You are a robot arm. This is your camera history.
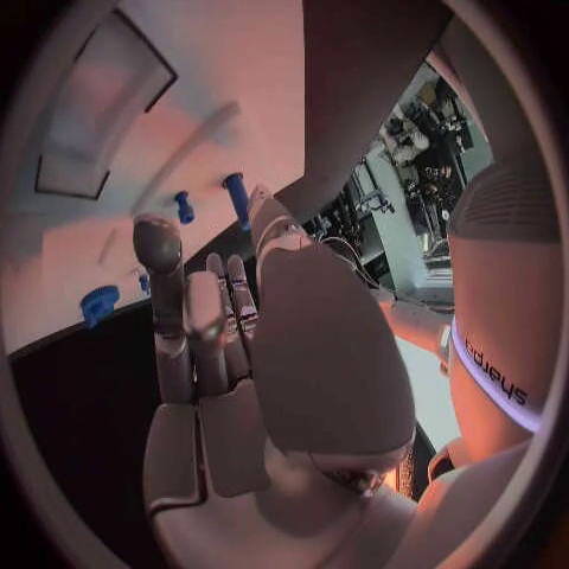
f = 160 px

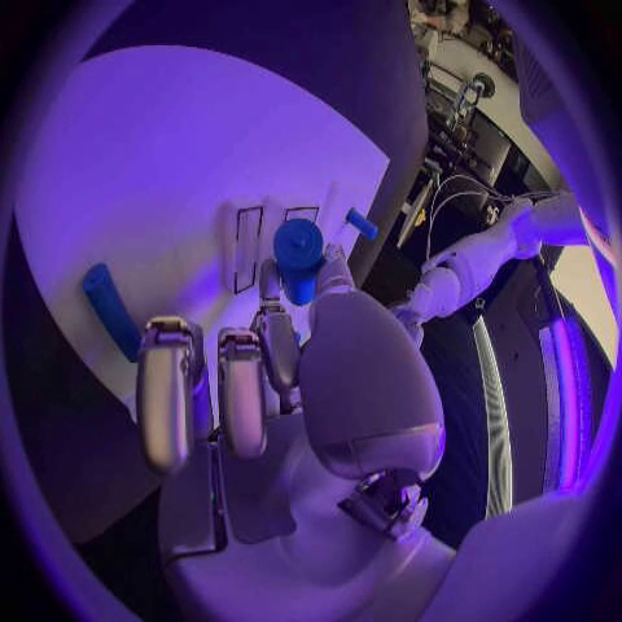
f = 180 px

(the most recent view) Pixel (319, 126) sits 11.0 centimeters from the camera.
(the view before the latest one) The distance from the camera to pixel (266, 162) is 15.3 centimeters.
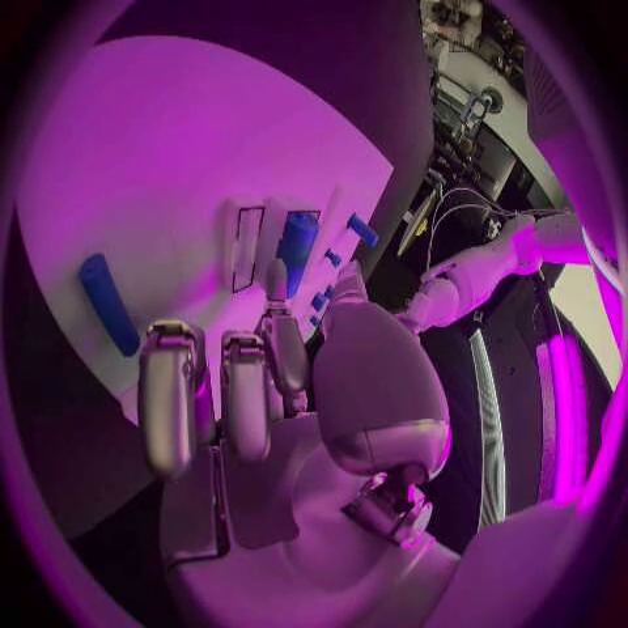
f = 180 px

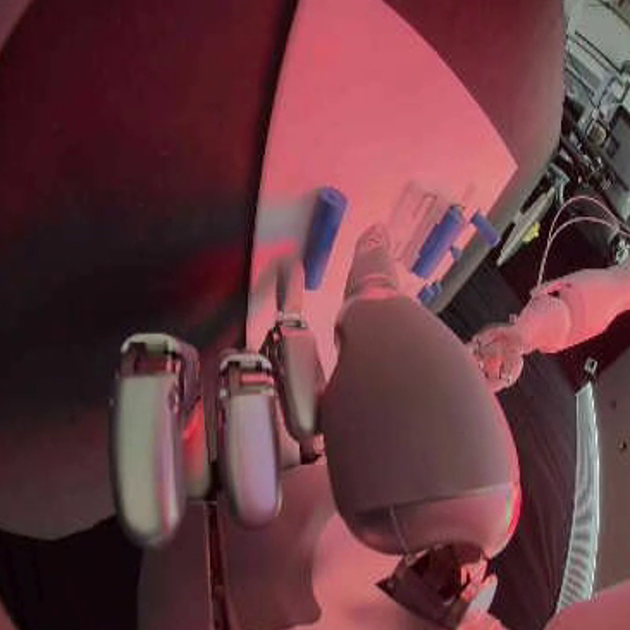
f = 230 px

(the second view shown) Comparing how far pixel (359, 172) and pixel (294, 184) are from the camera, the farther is pixel (359, 172).
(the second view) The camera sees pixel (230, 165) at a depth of 8.1 centimeters.
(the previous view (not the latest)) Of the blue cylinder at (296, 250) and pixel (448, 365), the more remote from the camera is pixel (448, 365).
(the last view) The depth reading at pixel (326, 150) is 9.9 centimeters.
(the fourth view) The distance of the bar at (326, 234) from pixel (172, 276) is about 7.6 centimeters.
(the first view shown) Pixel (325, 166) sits 24.5 centimeters from the camera.
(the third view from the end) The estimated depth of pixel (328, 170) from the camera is 14.8 centimeters.
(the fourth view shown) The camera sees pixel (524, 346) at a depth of 32.6 centimeters.
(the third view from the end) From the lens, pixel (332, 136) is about 12.6 centimeters away.
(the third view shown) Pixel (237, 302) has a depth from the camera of 15.5 centimeters.
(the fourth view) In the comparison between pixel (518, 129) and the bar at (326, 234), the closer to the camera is the bar at (326, 234).
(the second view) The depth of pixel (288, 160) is 11.0 centimeters.
